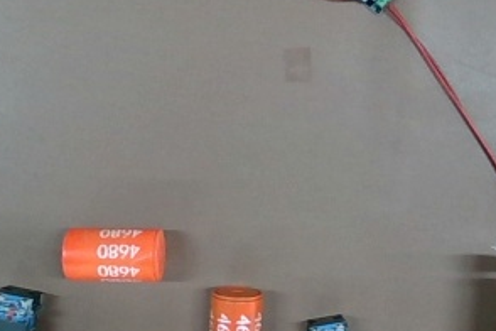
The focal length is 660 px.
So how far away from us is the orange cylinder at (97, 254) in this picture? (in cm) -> 54.8 centimetres
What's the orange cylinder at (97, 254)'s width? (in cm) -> 4.4 centimetres
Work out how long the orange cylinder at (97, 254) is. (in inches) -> 3.4 inches
